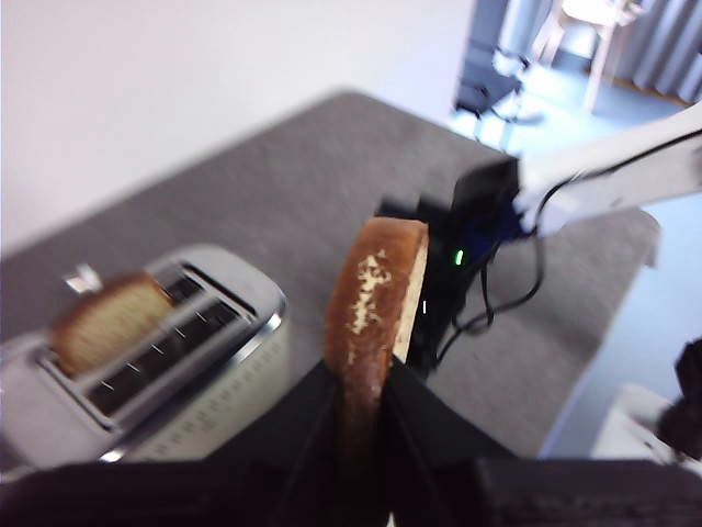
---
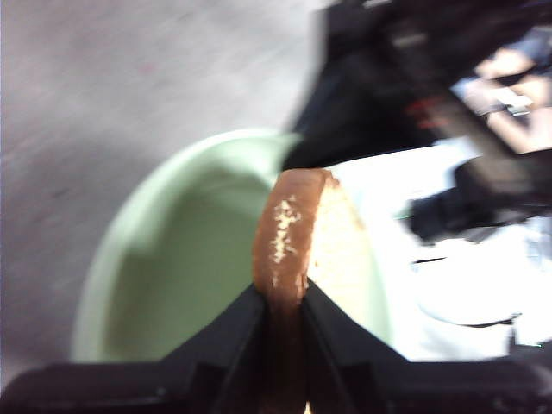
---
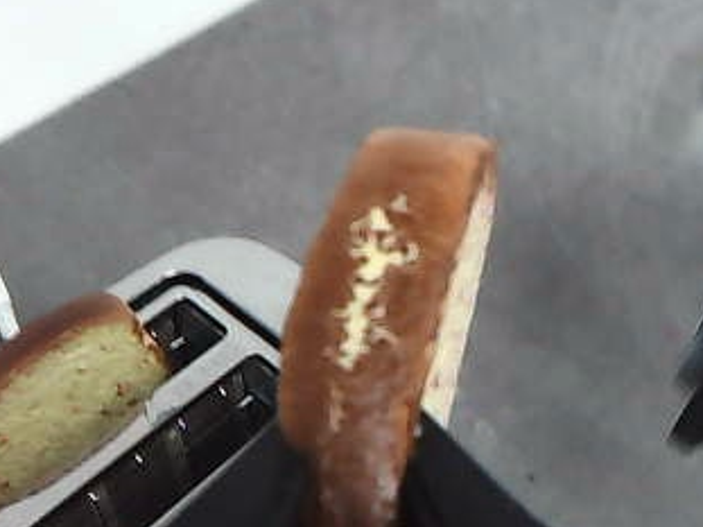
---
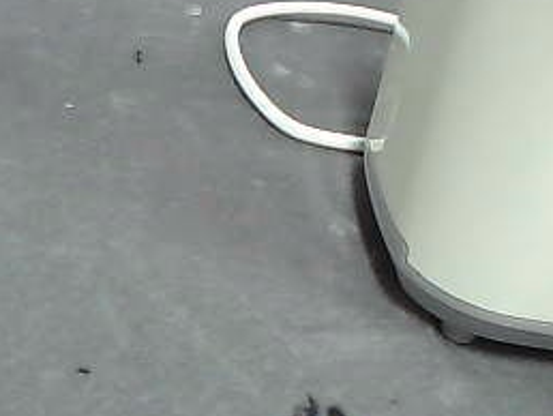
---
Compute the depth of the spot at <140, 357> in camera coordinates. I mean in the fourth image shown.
12.7 in

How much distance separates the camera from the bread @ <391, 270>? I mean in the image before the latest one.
4.2 in

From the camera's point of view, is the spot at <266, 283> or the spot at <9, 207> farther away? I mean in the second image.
the spot at <9, 207>

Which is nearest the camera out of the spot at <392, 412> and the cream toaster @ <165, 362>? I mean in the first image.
the spot at <392, 412>

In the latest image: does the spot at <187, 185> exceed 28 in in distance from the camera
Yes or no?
no

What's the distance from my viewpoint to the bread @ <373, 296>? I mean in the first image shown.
4.2 in

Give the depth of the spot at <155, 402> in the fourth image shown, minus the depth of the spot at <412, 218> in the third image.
7.7 in

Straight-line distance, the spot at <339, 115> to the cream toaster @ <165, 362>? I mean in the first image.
32.6 in

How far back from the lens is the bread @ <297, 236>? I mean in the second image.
4.2 in

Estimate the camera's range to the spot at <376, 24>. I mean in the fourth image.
24.5 in

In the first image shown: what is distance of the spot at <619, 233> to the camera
35.2 in

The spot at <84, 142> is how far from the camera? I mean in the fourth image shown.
17.2 in

